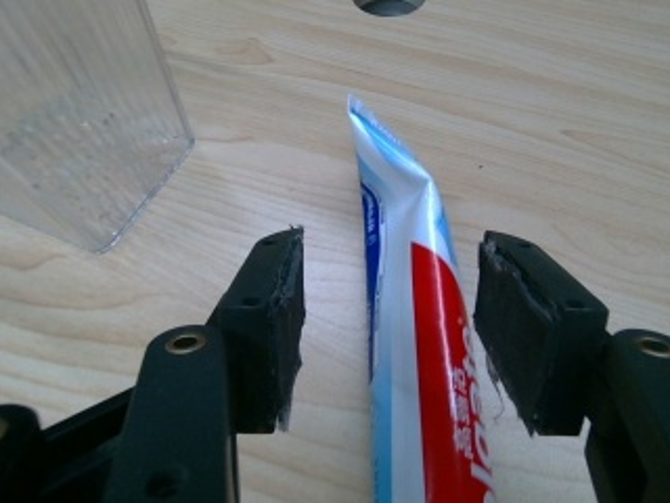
(1) From the camera's point of view, is the wooden table located at (645, 135) or the spot at pixel (250, 455) farther away?
A) the spot at pixel (250, 455)
B) the wooden table located at (645, 135)
Solution: B
(2) How far is the spot at pixel (570, 74) from me, looking through this camera?
A) 14.3 cm
B) 81.3 cm
C) 25.6 cm
D) 45.6 cm
Solution: C
(3) What is the Euclidean distance between the spot at pixel (222, 250) and the spot at pixel (122, 107)?
A) 2.6 cm
B) 7.2 cm
C) 4.3 cm
D) 12.0 cm
Solution: B
(4) Estimate how far from the lens the spot at pixel (122, 107) is.
A) 39.0 cm
B) 19.1 cm
C) 9.4 cm
Solution: B
(5) Can you tell how far the spot at pixel (530, 392) is from the camera?
A) 3.4 cm
B) 7.8 cm
C) 5.2 cm
D) 11.9 cm
Solution: B
(6) Ranking the spot at pixel (222, 250) and the spot at pixel (168, 378) by distance from the camera, which comes out farther?
A) the spot at pixel (222, 250)
B) the spot at pixel (168, 378)
Solution: A
